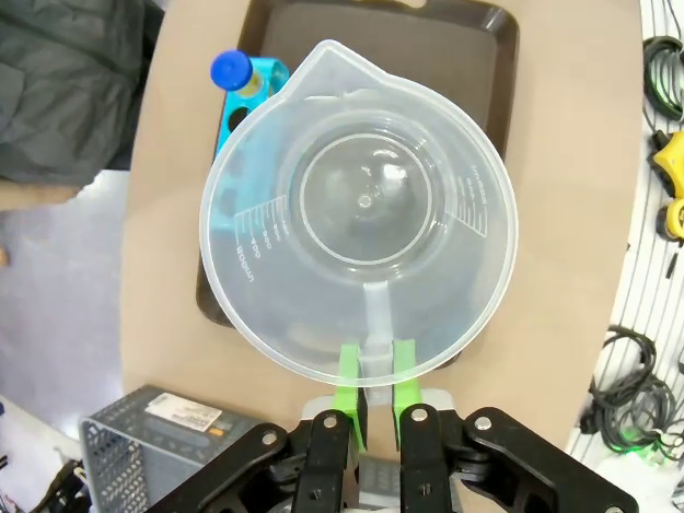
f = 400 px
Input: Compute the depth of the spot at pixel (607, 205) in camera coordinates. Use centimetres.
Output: 37.4 cm
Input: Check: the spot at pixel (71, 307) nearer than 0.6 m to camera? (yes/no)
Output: No
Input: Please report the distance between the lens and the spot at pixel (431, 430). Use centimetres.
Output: 9.7 cm
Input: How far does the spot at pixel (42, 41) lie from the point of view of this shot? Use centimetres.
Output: 31.2 cm
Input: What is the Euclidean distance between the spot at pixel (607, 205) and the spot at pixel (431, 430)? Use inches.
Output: 15.9 in
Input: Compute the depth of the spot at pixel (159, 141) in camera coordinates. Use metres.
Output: 0.426 m
